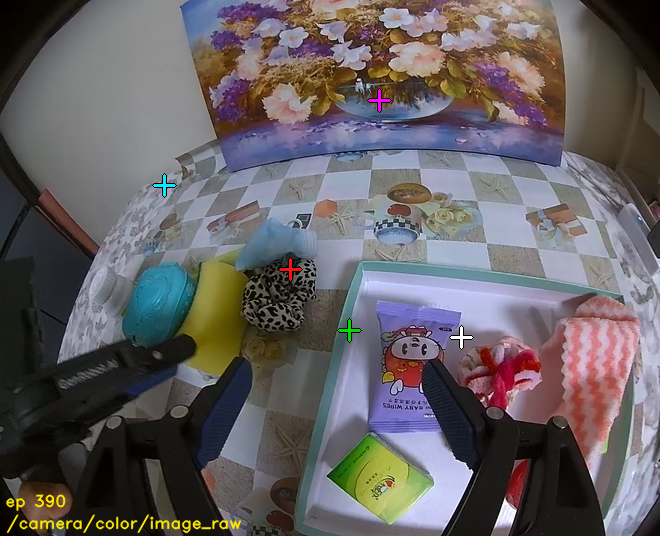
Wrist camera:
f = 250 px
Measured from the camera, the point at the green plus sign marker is 8 inches away.
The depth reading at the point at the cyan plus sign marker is 20 inches.
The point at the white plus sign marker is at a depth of 8 inches.
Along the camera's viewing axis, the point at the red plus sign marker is 9 inches out.
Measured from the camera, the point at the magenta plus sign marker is 11 inches away.
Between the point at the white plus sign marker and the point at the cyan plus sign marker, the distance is 28 inches.
